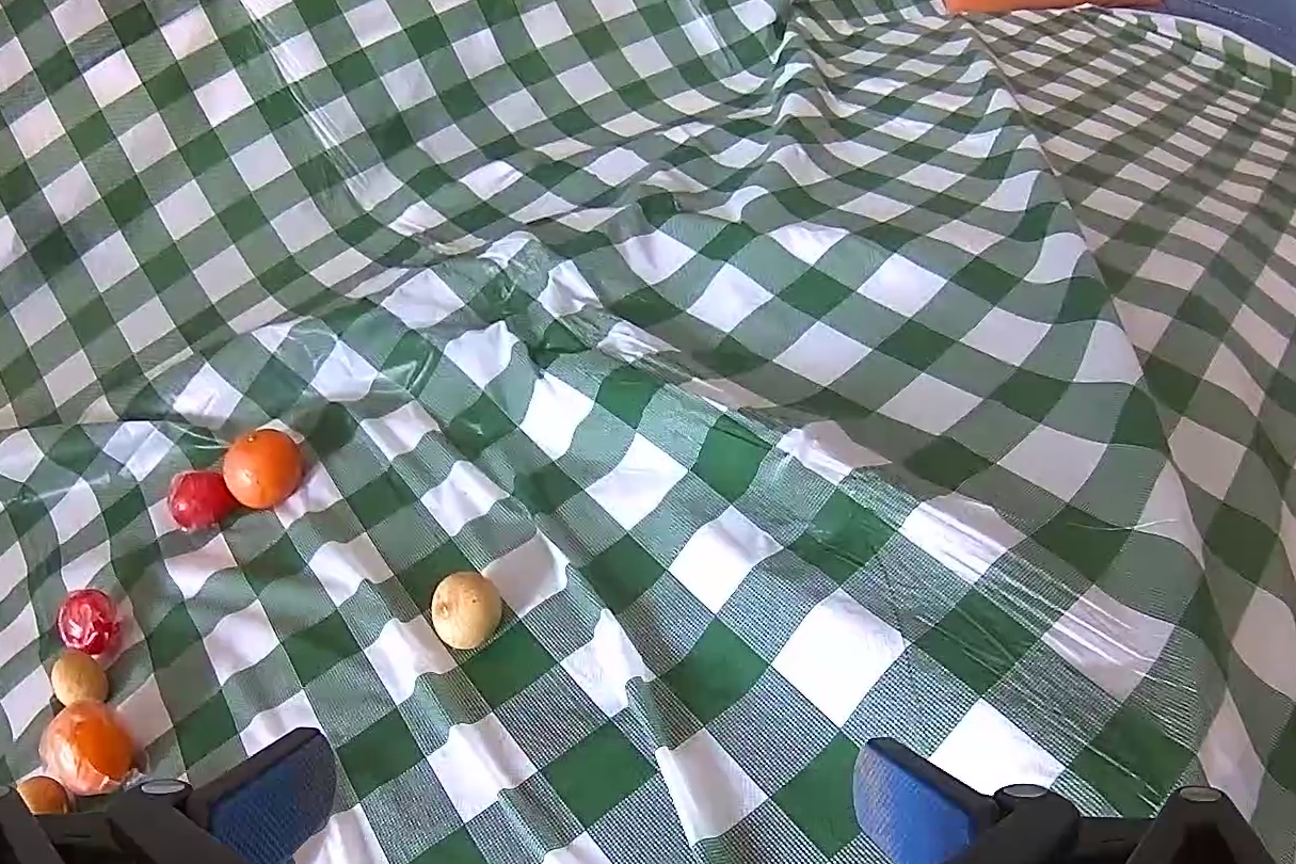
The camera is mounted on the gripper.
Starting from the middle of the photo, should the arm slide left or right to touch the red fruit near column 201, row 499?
left
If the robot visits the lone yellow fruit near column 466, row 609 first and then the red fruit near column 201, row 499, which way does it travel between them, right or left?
left
